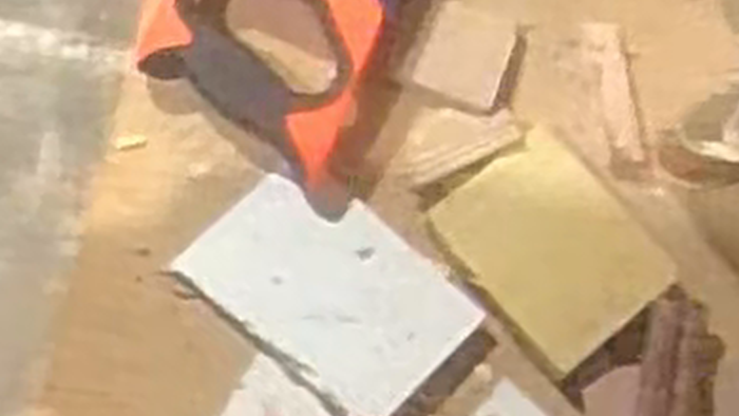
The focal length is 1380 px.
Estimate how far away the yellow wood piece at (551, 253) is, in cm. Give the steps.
Edge pixels: (482, 167), (623, 330)
Actual size ≈ 10.8 cm
Size in pixels = sqrt((623 - 482)^2 + (330 - 167)^2) = 216 px
Distance = focal length * actual size / size in pixels = 1380 * 10.8 / 216 = 69.0 cm
